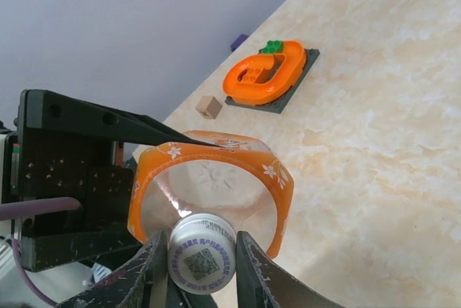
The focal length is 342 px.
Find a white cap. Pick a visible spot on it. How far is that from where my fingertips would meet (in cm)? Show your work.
Where the fingertips would meet: pixel (204, 237), depth ≈ 14.9 cm
White cap: pixel (201, 253), depth ≈ 13.5 cm
Forward = object depth - fingertip depth = 13.5 - 14.9 = -1.4 cm
Right of the fingertips ≈ -0.1 cm
Down from the fingertips ≈ 0.4 cm
Straight-line distance = √(forward² + right² + down²) = √((-1.4)² + (-0.1)² + 0.4²) = 1.5 cm
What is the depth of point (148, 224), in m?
0.19
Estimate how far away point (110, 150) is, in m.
0.24
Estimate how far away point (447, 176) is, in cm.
35.1
